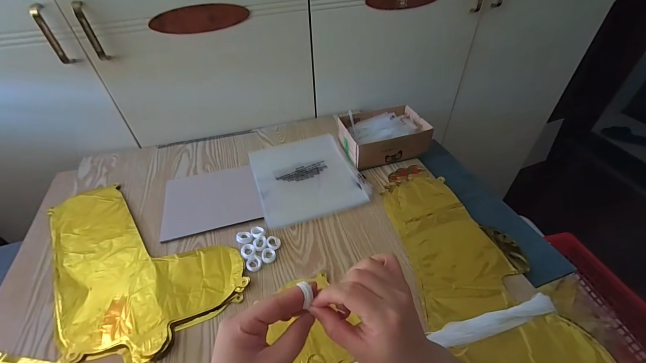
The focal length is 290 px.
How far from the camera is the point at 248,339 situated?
0.22 m

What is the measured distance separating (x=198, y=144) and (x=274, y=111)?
216 millimetres

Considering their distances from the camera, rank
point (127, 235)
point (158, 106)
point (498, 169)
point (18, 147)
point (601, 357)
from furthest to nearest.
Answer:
point (498, 169), point (18, 147), point (158, 106), point (127, 235), point (601, 357)

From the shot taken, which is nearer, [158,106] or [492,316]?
[492,316]

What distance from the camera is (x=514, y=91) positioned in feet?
3.86

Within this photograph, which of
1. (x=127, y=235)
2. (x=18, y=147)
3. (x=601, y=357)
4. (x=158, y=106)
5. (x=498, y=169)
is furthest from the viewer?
(x=498, y=169)

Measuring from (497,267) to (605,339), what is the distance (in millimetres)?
599

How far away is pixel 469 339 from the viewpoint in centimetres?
38.5

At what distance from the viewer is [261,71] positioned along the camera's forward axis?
716mm

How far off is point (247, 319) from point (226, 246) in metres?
0.31

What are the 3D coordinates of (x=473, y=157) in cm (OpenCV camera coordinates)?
(71.8, -11.6, 139.3)

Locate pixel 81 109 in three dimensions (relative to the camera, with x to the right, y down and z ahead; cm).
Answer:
(-99.3, -29.5, 119.8)

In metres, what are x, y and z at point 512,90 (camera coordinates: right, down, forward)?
(0.767, -0.368, 1.182)

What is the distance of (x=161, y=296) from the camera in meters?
0.45

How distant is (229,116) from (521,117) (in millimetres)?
1143

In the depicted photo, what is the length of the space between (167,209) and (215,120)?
267 millimetres

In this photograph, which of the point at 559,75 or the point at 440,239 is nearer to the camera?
the point at 440,239

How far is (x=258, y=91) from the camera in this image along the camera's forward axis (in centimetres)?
74.3

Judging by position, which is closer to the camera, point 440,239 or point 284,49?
point 440,239

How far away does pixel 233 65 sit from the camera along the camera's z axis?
26.67 inches

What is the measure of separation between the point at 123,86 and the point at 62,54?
0.11 meters

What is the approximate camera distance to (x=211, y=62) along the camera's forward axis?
0.65 meters

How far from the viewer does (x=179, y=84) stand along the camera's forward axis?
667 millimetres
